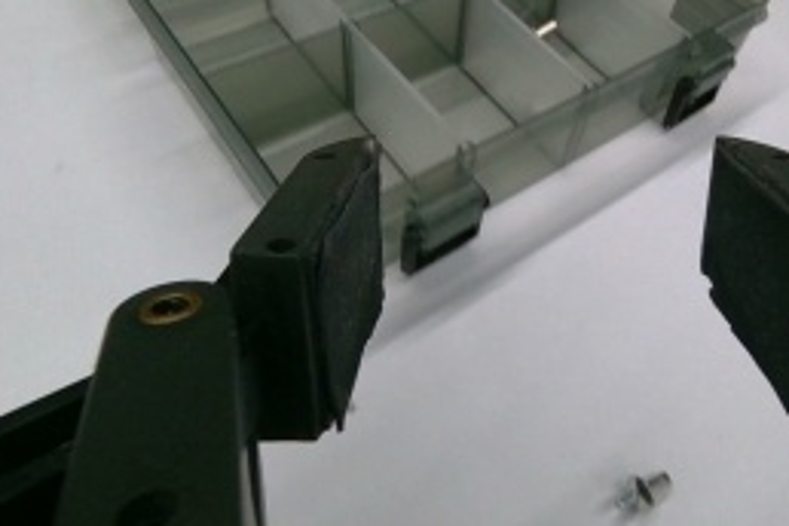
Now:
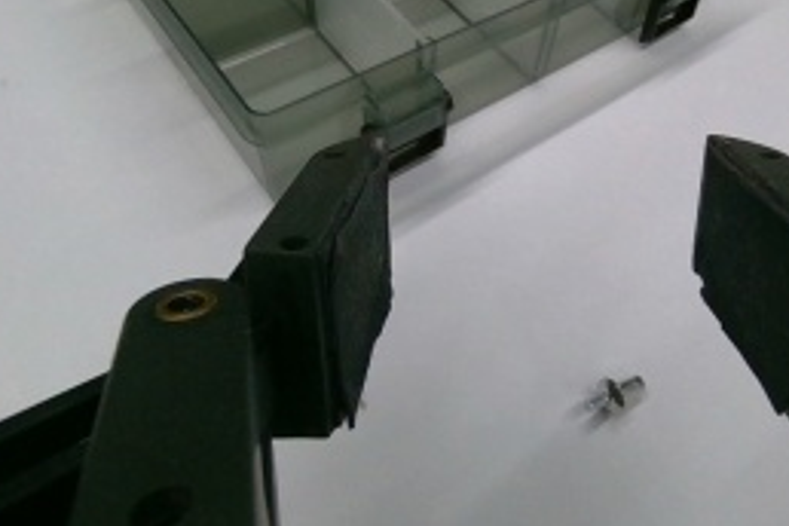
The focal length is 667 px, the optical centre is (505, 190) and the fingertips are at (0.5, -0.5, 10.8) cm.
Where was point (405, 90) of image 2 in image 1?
[447, 193]
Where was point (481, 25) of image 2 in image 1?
[523, 127]
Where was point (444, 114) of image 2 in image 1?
[481, 212]
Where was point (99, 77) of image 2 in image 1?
[147, 162]
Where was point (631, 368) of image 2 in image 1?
[657, 464]
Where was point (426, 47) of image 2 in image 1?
[468, 152]
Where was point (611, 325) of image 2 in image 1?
[635, 419]
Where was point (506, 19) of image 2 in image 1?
[545, 121]
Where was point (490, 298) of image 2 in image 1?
[519, 391]
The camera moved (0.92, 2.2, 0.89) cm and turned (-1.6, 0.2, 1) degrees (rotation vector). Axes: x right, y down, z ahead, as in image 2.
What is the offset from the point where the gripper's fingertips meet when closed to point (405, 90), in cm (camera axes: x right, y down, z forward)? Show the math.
Match in image 1: (447, 193)
Lens distortion: small
Corrected for the turn = (447, 193) rotated by (1.6, -0.2, -1) degrees = (445, 175)
Shift in y = 175 − 90 = 85 px
Pixels from centre = 175 − 190 = -15 px
Depth = (focal length × move down − pixels from centre × move ahead) ÷ shift = (667 × 2.2 − (-15) × 0.89) ÷ 85 = (1467.4 − (-13.35)) ÷ 85 = 1480.75 ÷ 85 = 17.4 cm
Right of the camera = (x − centre x) × depth ÷ focal length = (405 − 505) × 17.4 ÷ 667 = -2.6 cm
Down from the camera = (y − centre y) × depth ÷ focal length = (90 − 190) × 17.4 ÷ 667 = -2.6 cm
Offset = (right, down, depth) − fingertips = (-2.6, -2.6, 17.4) − (0.5, -0.5, 10.8) = (-3.1, -2.1, 6.6) cm
Between the fingers? no
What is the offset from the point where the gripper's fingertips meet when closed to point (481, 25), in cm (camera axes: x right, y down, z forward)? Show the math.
Match in image 1: (523, 127)
Lens distortion: small
Corrected for the turn = (523, 127) rotated by (1.6, -0.2, -1) degrees = (519, 108)
Shift in y = 108 − 25 = 83 px
Pixels from centre = 108 − 190 = -82 px
Depth = (focal length × move down − pixels from centre × move ahead) ÷ shift = (667 × 2.2 − (-82) × 0.89) ÷ 83 = (1467.4 − (-72.98)) ÷ 83 = 1540.38 ÷ 83 = 18.6 cm
Right of the camera = (x − centre x) × depth ÷ focal length = (481 − 505) × 18.6 ÷ 667 = -0.7 cm
Down from the camera = (y − centre y) × depth ÷ focal length = (25 − 190) × 18.6 ÷ 667 = -4.6 cm
Offset = (right, down, depth) − fingertips = (-0.7, -4.6, 18.6) − (0.5, -0.5, 10.8) = (-1.2, -4.1, 7.8) cm
Between the fingers? no
